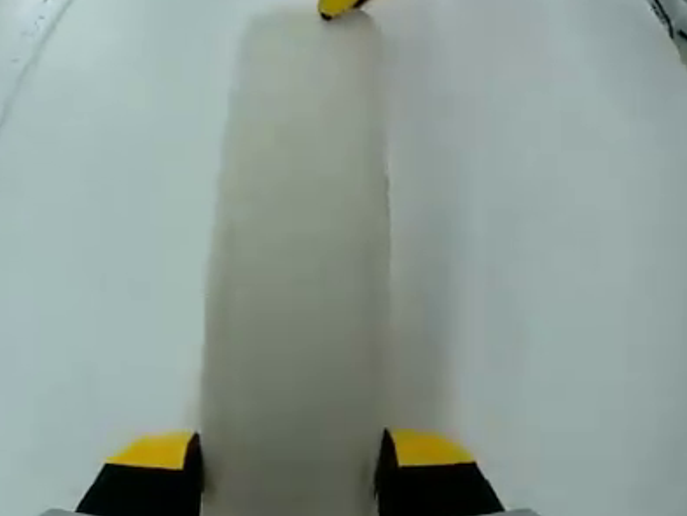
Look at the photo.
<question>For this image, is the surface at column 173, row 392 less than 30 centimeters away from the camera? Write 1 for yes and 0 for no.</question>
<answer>1</answer>
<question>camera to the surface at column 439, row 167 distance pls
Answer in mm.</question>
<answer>around 152 millimeters</answer>
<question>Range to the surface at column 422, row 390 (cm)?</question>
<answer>around 13.0 centimeters</answer>
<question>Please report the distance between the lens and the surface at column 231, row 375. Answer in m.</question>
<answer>around 0.098 meters</answer>
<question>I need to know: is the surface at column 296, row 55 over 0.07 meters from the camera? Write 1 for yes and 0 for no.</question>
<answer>1</answer>
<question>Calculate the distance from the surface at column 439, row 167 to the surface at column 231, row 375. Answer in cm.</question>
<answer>around 11.6 centimeters</answer>
